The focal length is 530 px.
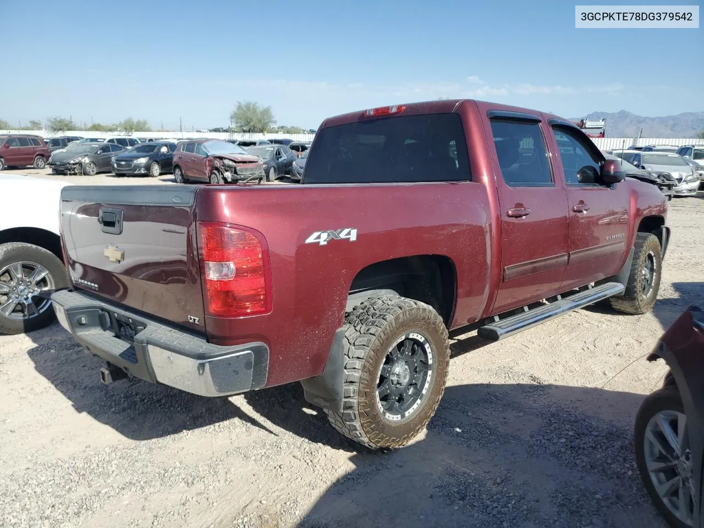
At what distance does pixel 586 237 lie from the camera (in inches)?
171

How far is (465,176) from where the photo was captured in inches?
139

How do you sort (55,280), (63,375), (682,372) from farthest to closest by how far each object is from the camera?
1. (55,280)
2. (63,375)
3. (682,372)

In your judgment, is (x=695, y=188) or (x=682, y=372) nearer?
(x=682, y=372)

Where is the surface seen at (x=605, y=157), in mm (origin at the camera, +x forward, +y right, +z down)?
(4871, 2341, -989)

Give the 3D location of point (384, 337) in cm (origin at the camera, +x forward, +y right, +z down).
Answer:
(283, 18, 39)

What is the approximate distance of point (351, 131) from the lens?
14.3ft

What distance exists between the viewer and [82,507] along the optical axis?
264 cm

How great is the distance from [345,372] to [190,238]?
1045 millimetres

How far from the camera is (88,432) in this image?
3342mm

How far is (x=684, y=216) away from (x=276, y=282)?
50.2 feet

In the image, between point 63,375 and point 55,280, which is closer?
point 63,375

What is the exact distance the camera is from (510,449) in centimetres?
316

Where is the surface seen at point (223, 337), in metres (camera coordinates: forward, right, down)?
(2.42, -0.59, 0.34)

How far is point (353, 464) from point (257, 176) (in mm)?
17274

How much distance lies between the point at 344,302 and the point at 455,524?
3.94 ft

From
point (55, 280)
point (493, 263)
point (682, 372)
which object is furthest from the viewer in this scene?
point (55, 280)

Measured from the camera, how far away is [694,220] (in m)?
13.8

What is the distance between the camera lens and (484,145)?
11.7ft

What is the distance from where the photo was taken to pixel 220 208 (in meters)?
2.30

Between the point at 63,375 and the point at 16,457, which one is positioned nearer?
the point at 16,457

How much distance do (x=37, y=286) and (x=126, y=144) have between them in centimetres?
3016

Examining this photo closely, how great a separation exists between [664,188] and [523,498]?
17.1 m
